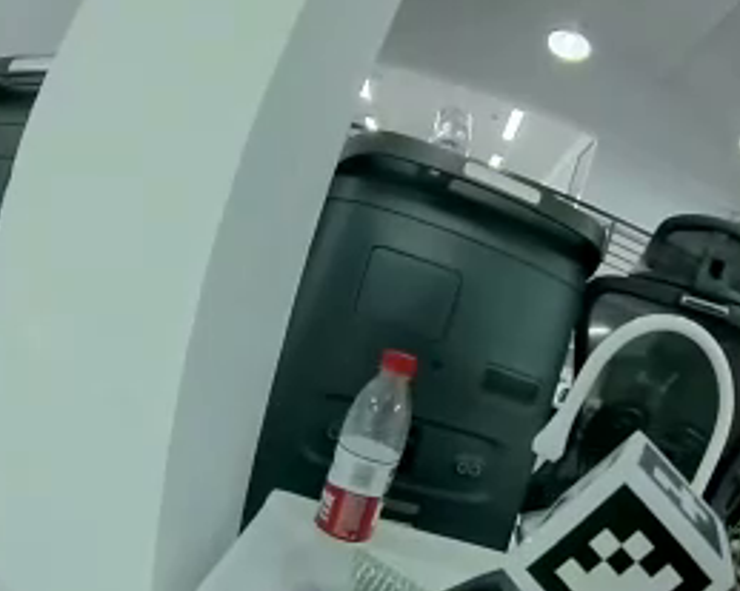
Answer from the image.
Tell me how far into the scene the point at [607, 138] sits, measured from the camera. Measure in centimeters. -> 571.0 centimeters
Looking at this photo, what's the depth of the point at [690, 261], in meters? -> 0.813 meters
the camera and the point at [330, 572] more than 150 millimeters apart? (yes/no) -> yes
